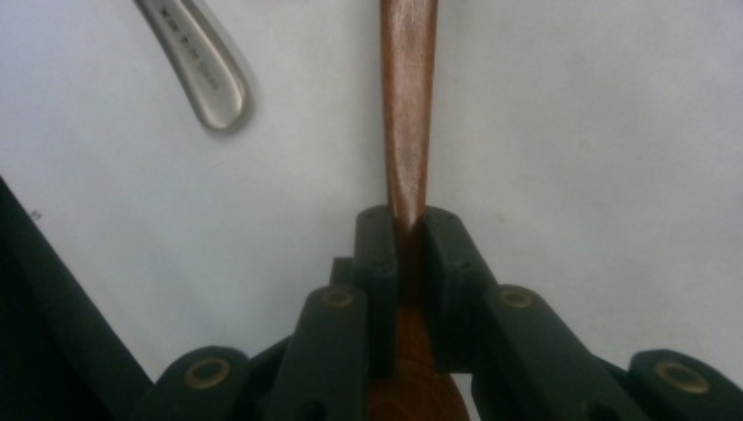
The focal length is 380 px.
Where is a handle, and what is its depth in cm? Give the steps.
Pixel: (212, 81)
Opposite edges: (174, 69), (224, 43)
Apparent size = sqrt((224 - 174)^2 + (69 - 43)^2) = 56 px
Actual size ≈ 1.7 cm
Depth = focal length * actual size / apparent size = 380 * 1.7 / 56 = 11.5 cm
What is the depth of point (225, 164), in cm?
11.9
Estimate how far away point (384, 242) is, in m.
0.079
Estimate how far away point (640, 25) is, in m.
0.118
